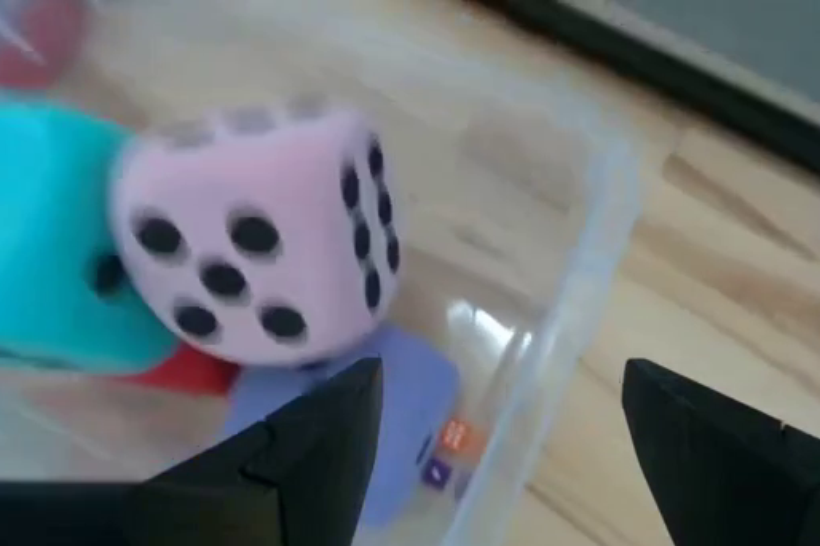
Q: In this wrist-camera shot, is the pink die at (254,208) to the right or the left of the small blue plastic die at (45,308)?
A. right B. left
A: A. right
Q: As the frame is displayed, does the pink die at (254,208) sit down or up from the small blue plastic die at (45,308)?
A. down B. up
A: B. up
